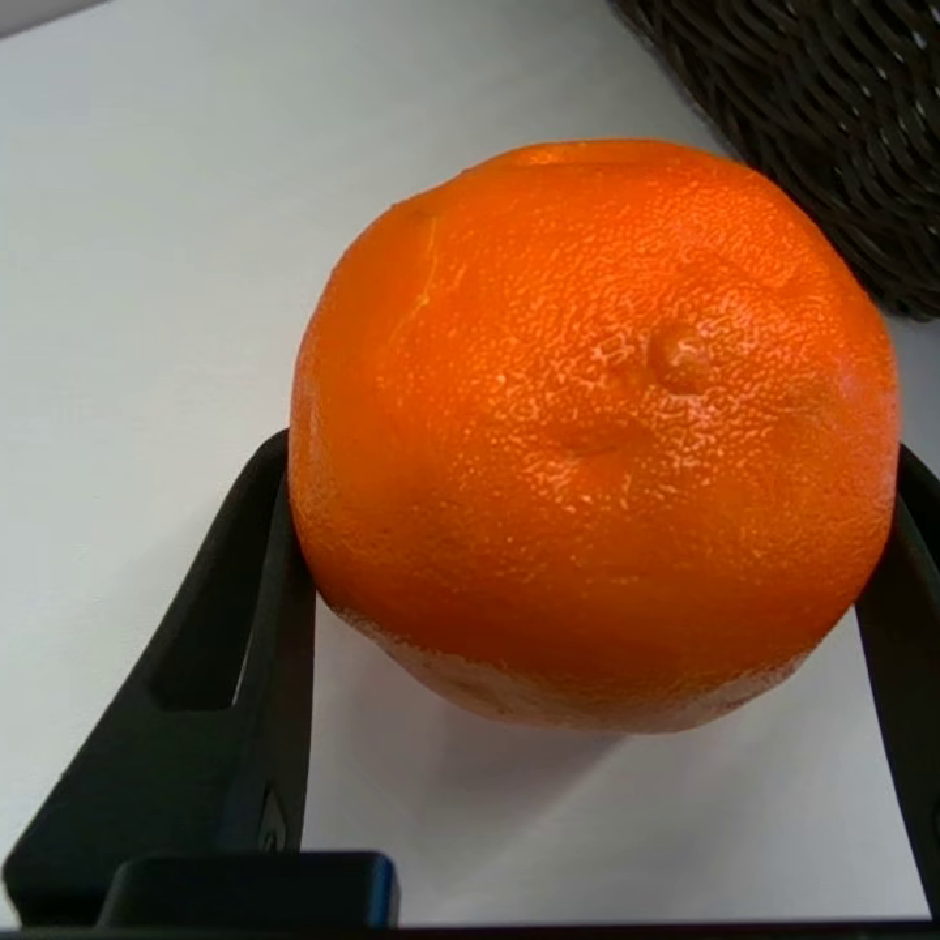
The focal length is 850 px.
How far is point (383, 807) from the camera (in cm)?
13.8
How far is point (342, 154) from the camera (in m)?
0.180
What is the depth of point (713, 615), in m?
0.078
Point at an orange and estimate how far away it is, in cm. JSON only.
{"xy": [593, 435], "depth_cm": 7.5}
